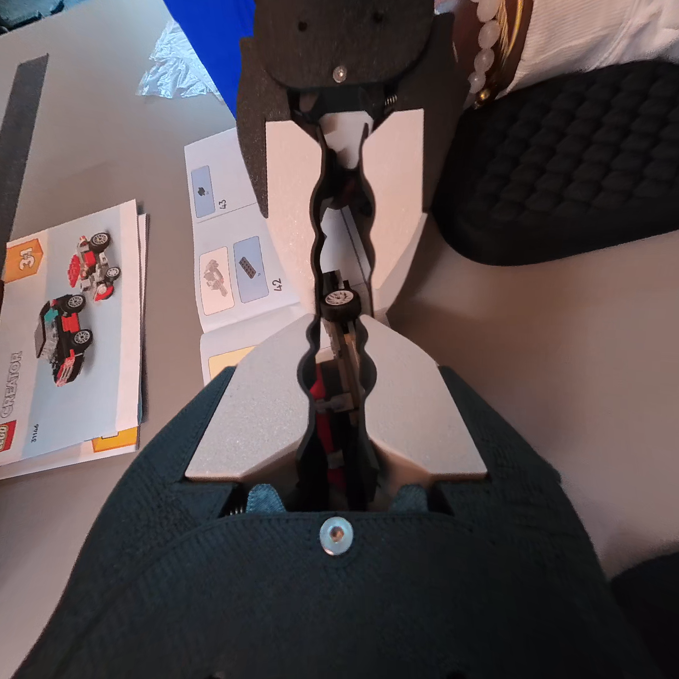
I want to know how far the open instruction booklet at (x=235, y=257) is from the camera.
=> 219 millimeters
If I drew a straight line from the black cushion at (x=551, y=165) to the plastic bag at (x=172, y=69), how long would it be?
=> 386 millimeters
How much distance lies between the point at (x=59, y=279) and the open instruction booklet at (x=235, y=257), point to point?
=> 157 millimeters
